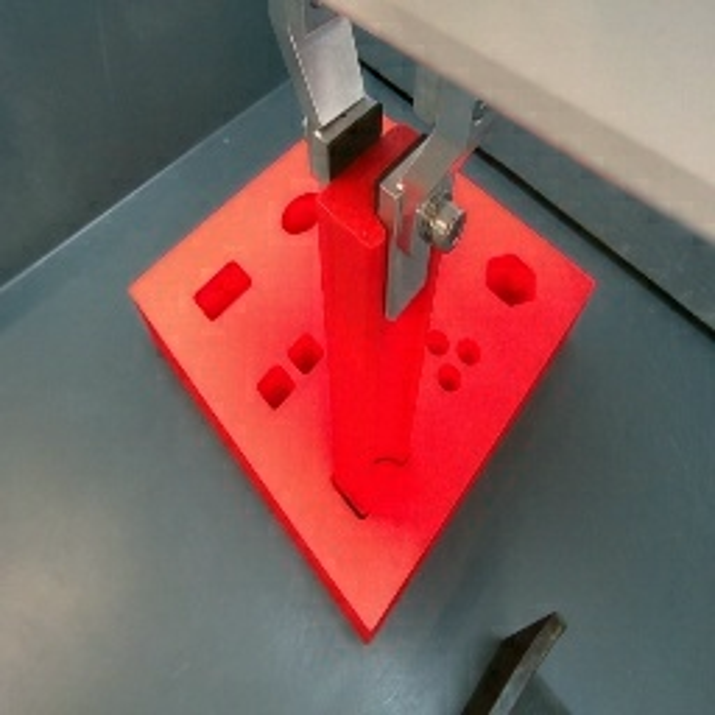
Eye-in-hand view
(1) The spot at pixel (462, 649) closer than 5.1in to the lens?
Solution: no
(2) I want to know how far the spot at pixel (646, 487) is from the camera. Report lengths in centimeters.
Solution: 28.7cm
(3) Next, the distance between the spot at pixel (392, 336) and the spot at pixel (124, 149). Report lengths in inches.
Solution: 13.3in
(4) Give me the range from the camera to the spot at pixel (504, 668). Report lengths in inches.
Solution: 8.3in
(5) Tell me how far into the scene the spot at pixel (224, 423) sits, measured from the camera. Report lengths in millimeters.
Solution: 252mm
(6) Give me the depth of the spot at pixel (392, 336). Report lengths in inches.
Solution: 6.2in
